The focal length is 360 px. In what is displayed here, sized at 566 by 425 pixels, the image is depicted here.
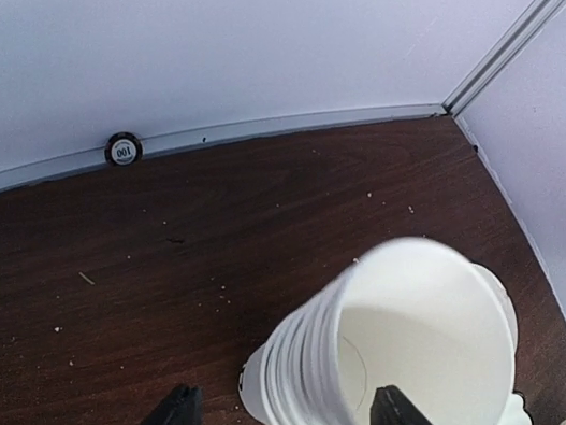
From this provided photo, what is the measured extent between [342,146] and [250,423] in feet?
1.03

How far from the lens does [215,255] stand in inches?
12.22

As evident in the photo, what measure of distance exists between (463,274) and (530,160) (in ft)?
1.65

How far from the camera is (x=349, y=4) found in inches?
12.20

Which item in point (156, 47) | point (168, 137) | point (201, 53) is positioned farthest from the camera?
point (168, 137)

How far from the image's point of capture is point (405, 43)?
399 millimetres

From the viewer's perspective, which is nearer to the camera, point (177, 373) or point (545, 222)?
point (177, 373)

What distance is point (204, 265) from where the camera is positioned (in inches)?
11.93

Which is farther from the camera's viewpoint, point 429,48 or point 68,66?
point 429,48

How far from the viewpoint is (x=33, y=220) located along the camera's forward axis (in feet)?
0.88

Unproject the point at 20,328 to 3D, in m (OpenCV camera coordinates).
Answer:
(-0.207, 0.091, 0.223)

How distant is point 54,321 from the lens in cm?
23.7

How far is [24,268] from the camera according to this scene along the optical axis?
0.805ft

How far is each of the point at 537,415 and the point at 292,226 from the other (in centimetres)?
40.5

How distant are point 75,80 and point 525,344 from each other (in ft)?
1.91

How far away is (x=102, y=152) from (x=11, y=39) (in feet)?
0.52

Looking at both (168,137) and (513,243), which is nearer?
(168,137)

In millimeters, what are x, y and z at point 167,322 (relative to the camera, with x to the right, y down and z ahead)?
(-93, 87, 270)

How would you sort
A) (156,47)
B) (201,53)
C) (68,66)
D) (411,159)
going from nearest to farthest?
(68,66), (156,47), (201,53), (411,159)

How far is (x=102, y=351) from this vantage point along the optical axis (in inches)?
9.48

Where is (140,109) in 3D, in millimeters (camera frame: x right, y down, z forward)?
(-138, -100, 322)

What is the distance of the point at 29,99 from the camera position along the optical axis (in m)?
0.24

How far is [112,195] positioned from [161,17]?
0.16 m
